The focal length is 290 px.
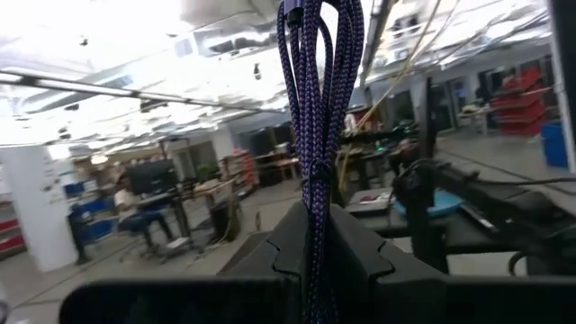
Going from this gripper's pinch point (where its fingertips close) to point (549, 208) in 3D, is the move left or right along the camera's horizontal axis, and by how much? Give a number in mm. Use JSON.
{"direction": "right", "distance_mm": 360}

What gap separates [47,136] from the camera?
4785 millimetres

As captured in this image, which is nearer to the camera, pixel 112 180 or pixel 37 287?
pixel 37 287

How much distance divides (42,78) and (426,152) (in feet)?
14.402

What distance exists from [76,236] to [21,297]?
1.100 meters

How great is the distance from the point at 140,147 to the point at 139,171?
1304 millimetres

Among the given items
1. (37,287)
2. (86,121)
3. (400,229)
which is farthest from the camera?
(86,121)

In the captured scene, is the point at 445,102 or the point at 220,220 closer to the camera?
the point at 220,220

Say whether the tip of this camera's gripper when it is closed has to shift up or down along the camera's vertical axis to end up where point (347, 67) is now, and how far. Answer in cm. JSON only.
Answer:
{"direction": "up", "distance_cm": 5.2}

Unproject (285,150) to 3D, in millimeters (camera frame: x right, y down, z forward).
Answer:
(-102, -295, 6123)

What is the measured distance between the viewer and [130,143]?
5.330m

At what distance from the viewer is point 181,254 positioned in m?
4.283

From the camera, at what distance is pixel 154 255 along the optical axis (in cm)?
444.4

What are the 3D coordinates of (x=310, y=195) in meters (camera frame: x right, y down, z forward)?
(0.006, 0.010, 0.096)

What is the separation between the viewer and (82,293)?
0.113 feet

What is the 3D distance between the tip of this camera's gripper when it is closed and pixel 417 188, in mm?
589

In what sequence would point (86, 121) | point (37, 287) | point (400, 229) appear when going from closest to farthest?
point (400, 229) → point (37, 287) → point (86, 121)

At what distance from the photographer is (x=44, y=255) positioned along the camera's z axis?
14.719ft

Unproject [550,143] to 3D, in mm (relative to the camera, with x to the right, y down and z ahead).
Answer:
(3555, -291, 3942)

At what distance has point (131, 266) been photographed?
4.190 meters

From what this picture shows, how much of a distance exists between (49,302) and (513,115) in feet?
24.422

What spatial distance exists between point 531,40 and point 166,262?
22.161 ft

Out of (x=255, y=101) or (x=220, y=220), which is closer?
(x=220, y=220)

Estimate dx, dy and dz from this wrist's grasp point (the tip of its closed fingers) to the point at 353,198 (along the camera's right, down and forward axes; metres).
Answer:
(0.285, 0.140, 1.267)

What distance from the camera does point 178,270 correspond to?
3753mm

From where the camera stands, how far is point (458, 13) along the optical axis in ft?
15.623

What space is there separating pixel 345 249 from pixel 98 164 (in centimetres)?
615.1
